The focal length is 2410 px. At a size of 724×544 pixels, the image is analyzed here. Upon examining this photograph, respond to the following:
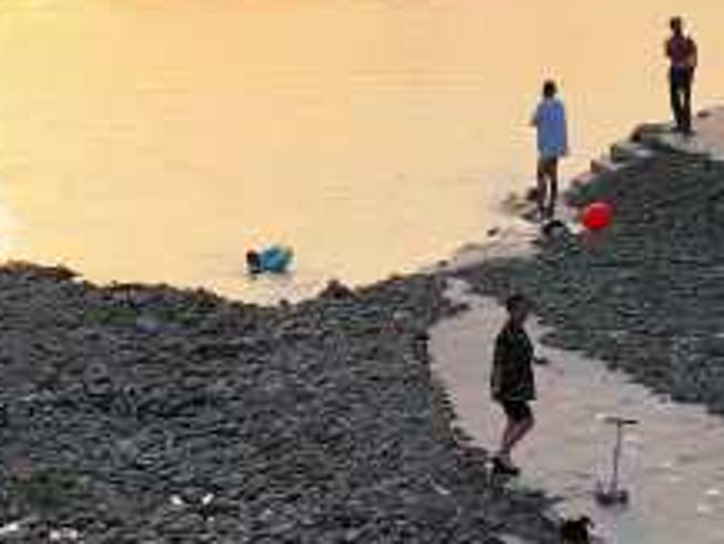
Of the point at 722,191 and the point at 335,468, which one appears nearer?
the point at 335,468

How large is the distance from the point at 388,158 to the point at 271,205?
3508 millimetres

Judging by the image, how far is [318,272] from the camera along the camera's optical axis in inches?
1082

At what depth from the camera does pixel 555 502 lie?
17865mm

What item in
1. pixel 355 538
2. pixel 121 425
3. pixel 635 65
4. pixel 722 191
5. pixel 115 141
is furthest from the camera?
pixel 635 65

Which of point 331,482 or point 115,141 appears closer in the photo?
point 331,482

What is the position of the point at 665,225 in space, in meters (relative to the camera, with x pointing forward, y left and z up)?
(27.15, -3.44, 0.53)

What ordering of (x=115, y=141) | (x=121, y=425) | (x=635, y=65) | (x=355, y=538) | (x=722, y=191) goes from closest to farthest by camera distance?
(x=355, y=538), (x=121, y=425), (x=722, y=191), (x=115, y=141), (x=635, y=65)

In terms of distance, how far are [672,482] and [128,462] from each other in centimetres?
455

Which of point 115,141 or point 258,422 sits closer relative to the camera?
point 258,422

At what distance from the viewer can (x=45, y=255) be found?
2865cm

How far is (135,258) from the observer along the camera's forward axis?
93.3 ft

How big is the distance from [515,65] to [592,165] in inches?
445

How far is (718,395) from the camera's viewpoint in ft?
67.0

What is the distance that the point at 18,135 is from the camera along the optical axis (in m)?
36.9

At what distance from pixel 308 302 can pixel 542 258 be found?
2627 millimetres

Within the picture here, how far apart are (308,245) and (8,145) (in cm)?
865

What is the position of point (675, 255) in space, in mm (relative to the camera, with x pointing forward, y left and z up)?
(25773, -3373, 177)

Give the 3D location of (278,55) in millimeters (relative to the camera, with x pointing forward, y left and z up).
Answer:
(44435, 1539, 4006)

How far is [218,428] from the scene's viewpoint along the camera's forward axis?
2075 cm

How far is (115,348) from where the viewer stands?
23.4m

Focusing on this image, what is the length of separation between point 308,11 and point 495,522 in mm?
33349

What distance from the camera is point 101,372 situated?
22.5m
